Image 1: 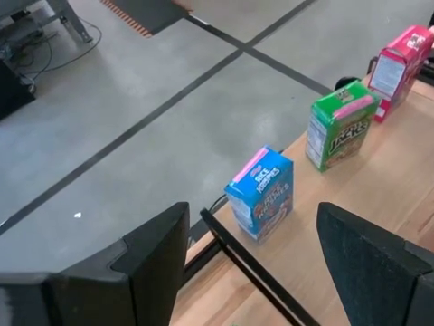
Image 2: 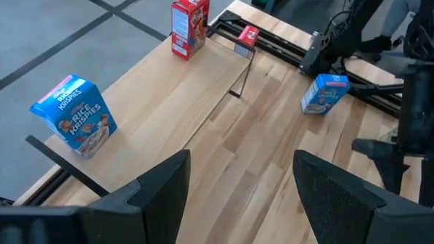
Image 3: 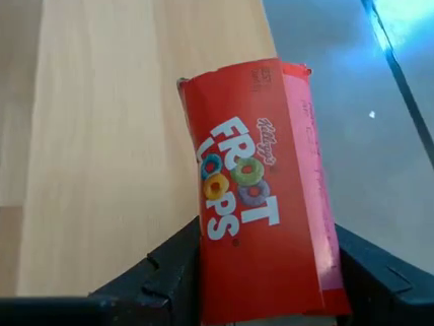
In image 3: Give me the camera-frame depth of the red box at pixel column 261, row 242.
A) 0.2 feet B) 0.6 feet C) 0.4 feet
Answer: A
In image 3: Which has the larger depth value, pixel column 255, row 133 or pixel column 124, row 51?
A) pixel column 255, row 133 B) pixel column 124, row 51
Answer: B
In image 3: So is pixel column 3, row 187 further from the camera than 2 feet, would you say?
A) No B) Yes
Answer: A
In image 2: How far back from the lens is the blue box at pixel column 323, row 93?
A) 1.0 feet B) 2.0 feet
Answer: B
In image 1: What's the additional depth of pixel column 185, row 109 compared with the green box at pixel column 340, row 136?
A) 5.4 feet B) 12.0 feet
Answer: A
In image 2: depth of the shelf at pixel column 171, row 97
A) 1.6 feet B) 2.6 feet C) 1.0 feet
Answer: A
